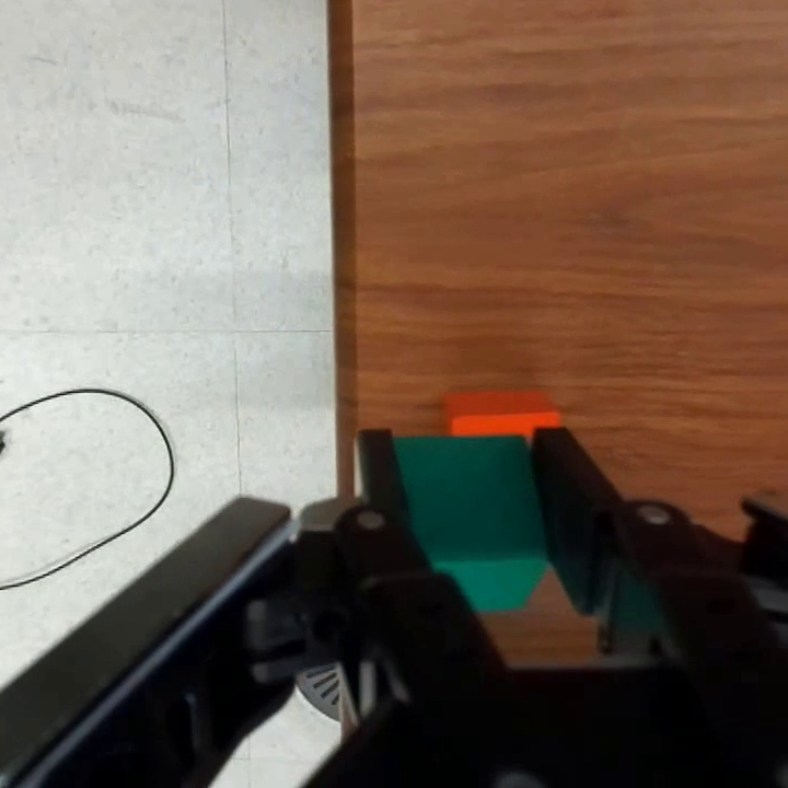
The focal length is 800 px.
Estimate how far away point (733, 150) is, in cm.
22.2
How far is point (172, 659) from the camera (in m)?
0.094
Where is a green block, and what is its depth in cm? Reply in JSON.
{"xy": [466, 474], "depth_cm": 16.8}
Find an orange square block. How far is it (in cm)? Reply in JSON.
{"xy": [482, 412], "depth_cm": 23.2}
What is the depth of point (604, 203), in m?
0.228
